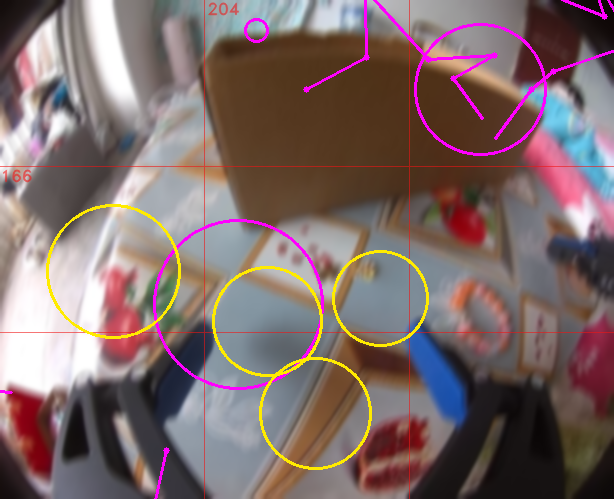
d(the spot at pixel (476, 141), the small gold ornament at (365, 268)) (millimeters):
138
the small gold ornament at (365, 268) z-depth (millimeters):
146
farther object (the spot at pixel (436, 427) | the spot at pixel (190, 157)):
spot at pixel (190, 157)
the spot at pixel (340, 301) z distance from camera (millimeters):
135
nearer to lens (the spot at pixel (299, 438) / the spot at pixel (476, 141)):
spot at pixel (299, 438)
